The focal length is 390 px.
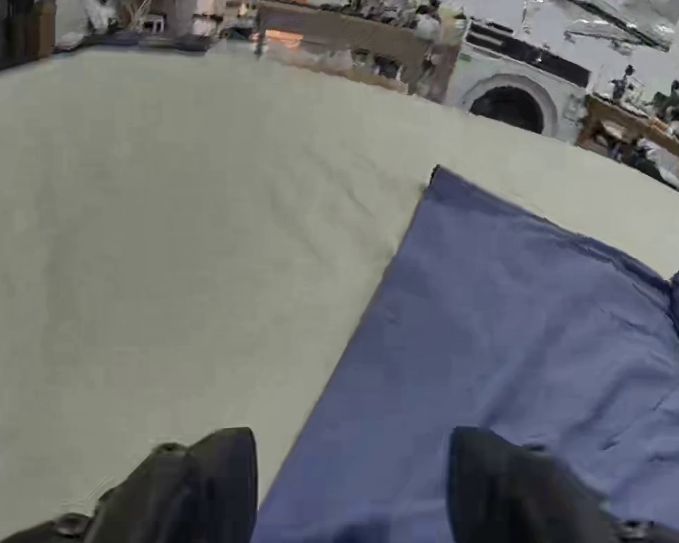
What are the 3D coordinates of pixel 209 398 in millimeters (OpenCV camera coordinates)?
(-68, 67, 192)

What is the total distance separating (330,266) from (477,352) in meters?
0.129

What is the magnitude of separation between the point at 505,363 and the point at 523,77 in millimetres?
1524

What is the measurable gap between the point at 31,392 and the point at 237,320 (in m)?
0.132

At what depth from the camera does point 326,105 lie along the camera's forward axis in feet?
2.234

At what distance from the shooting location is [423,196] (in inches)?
16.87

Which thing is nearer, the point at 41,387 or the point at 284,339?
the point at 41,387

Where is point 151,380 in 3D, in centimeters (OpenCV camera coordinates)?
(-10.1, 5.9, 19.0)

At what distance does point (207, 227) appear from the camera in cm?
30.4

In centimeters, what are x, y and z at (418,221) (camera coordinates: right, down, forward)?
(7.9, -5.0, 38.2)

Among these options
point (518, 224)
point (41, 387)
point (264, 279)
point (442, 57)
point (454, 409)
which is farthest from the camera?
point (442, 57)

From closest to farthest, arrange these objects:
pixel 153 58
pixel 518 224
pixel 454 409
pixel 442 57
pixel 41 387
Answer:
pixel 41 387
pixel 454 409
pixel 518 224
pixel 153 58
pixel 442 57

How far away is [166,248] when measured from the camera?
0.272 meters

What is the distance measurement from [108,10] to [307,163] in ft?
12.313

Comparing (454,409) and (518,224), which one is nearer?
(454,409)

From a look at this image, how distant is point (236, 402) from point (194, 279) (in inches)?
3.91

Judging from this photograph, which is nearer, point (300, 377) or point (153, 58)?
point (300, 377)

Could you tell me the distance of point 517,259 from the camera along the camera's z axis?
367mm

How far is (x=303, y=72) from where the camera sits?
3.033 ft

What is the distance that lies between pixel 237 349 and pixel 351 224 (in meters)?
0.177

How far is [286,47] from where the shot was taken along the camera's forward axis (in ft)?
6.231

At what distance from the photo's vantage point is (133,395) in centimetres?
18.0

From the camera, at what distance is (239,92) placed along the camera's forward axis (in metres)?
0.636
